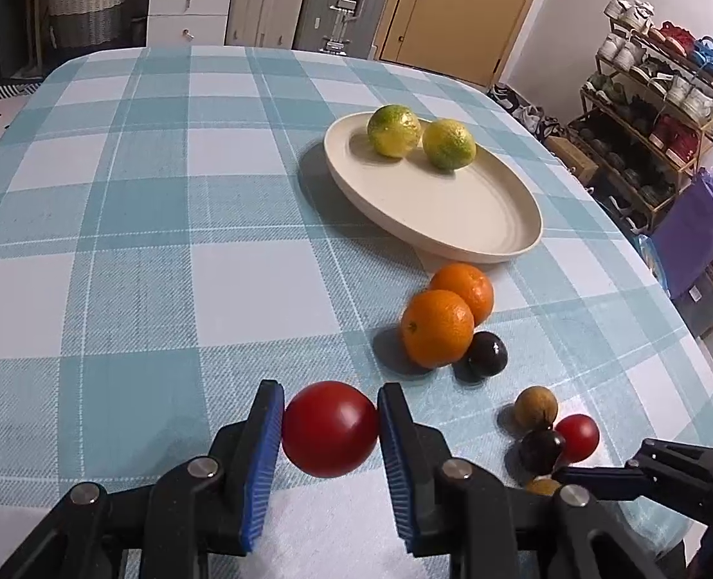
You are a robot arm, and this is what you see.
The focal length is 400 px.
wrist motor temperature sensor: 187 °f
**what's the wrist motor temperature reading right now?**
187 °f

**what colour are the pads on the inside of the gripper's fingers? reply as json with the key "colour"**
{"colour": "blue"}

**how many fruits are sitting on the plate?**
two fruits

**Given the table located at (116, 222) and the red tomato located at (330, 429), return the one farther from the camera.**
the table

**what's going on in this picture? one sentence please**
a robot gripper is at a round red item on a table with a checked cloth, with other fruit and a plate nearby and a shoe rack in the background.

